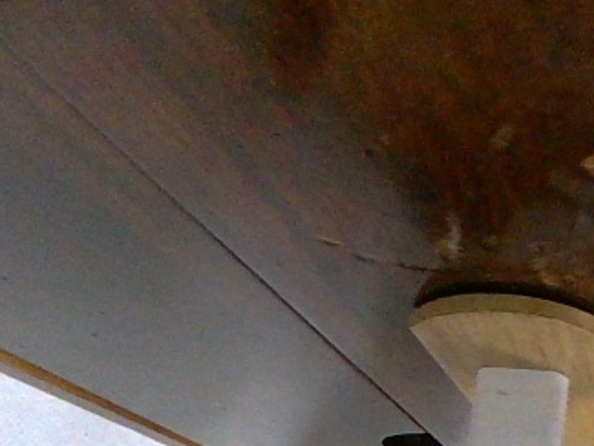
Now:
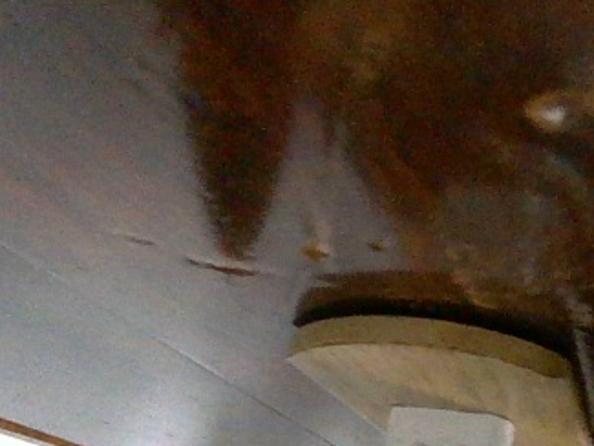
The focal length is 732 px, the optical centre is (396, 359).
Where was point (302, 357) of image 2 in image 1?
[422, 325]
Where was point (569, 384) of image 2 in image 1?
out of view
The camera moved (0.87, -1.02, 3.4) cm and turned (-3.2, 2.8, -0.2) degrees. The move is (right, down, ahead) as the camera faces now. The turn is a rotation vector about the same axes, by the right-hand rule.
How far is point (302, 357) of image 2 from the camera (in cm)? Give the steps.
In image 1: (422, 325)
Lens distortion: small
With the camera's turn undone = (422, 325) rotated by (3.2, -2.8, 0.2) degrees = (386, 284)
Shift in x = 386 - 302 = 84 px
Pixels from centre = 386 - 396 = -10 px
Depth = (focal length * move right - pixels from centre * move ahead) / shift = (732 * 0.87 - (-10) * 3.4) / 84 = (636.84 - (-34)) / 84 = 670.84 / 84 = 8.0 cm
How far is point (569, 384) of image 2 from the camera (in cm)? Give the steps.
In image 1: out of view, so can't triangulate
Estimated depth ≈ 7.0 cm
